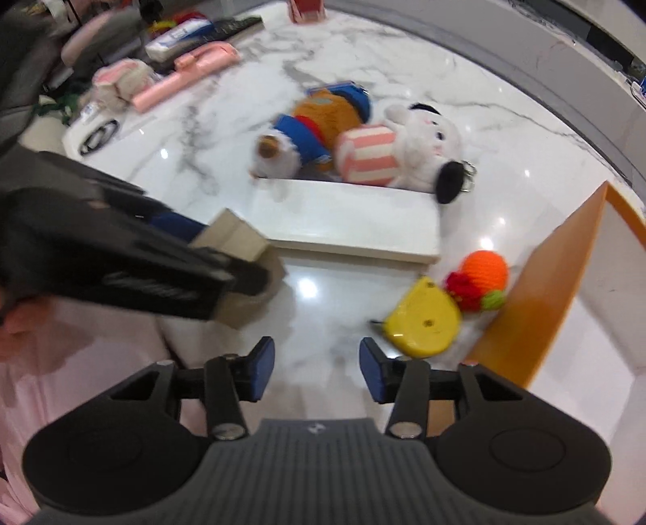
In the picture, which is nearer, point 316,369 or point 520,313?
point 520,313

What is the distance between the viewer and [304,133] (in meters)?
0.235

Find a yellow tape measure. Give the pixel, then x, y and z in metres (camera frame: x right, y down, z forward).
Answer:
(422, 323), at (0.072, 0.041, 0.200)

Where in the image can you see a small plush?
(120, 81)

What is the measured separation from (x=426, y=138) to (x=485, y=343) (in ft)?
0.523

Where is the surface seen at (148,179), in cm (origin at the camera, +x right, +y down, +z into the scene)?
(-19.7, -9.9, 29.3)

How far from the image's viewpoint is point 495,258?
197 mm

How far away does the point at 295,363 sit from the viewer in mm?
213

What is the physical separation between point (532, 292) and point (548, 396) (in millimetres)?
110

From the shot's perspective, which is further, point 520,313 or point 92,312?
point 92,312

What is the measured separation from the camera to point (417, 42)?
0.390 meters

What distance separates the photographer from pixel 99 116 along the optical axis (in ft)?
1.189

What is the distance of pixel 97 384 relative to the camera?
0.207 m

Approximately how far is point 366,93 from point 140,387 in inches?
11.14

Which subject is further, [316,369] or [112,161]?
[112,161]

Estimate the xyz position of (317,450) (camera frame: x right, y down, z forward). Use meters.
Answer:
(0.000, 0.035, 0.049)

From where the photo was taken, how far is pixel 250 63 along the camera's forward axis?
0.376 meters

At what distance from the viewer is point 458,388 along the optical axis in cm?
7.6

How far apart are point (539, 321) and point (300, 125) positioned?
23.0 centimetres
